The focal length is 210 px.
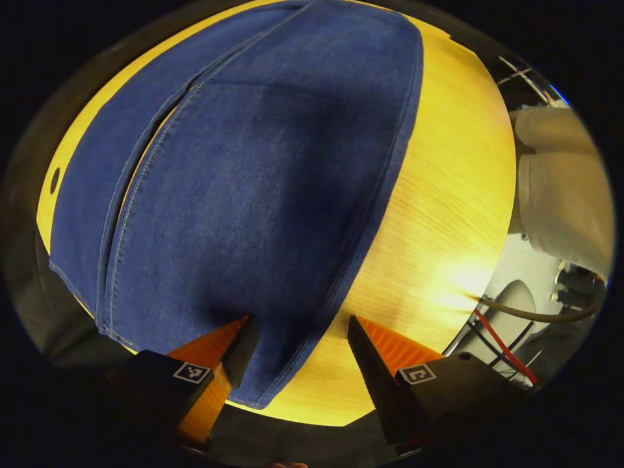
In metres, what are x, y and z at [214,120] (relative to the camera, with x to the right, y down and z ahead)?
(-0.069, -0.093, 0.117)

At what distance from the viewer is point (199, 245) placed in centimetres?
11.8

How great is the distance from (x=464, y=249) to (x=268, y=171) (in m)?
0.14

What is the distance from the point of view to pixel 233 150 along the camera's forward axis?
117 mm

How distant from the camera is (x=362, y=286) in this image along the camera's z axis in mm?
119

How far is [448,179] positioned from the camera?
0.12 meters

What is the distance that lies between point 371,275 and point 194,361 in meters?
0.11

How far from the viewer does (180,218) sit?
4.61 inches

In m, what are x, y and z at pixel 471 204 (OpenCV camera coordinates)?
(0.117, -0.025, 0.119)

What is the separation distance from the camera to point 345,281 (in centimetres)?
11.9

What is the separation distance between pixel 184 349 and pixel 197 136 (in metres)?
0.15

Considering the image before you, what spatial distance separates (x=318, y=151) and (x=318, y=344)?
142 millimetres

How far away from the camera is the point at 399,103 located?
0.12 meters

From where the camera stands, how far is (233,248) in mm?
118

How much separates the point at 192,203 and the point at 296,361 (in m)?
0.14

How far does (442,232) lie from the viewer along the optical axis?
118 mm

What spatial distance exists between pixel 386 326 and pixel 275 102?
190 millimetres

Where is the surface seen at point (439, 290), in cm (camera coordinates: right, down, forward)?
(8.7, 4.3, 11.8)
